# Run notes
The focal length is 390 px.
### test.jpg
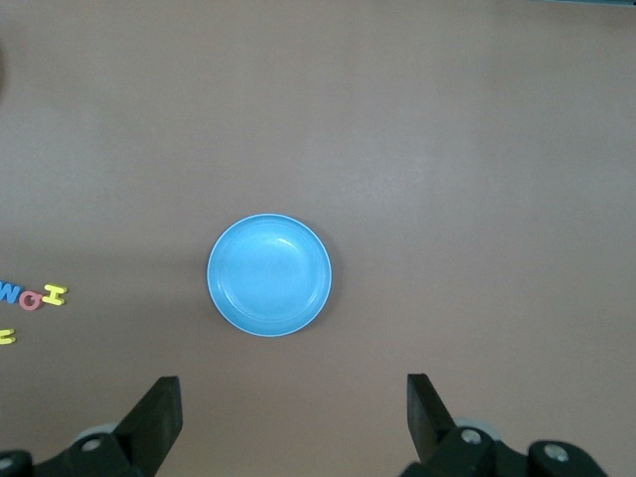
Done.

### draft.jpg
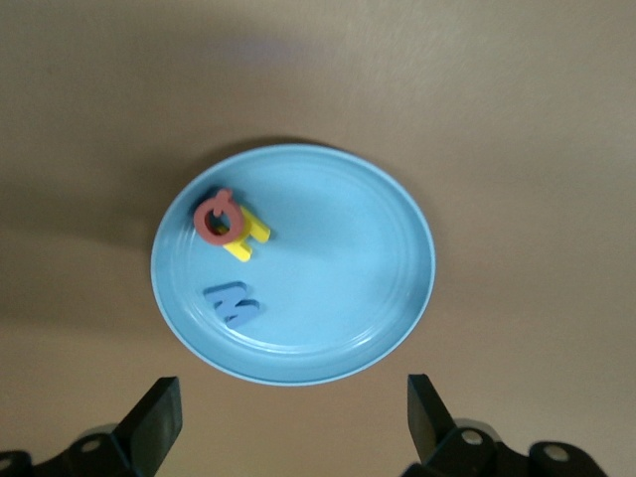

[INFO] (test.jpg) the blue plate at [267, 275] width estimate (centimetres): 20.0
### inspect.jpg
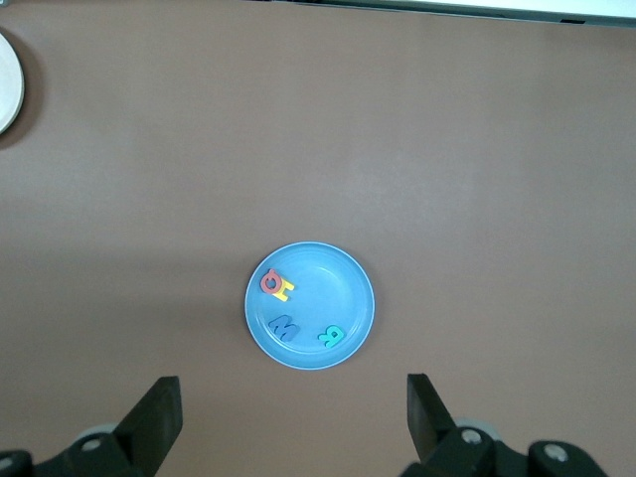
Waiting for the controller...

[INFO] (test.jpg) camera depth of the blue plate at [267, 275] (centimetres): 63.1
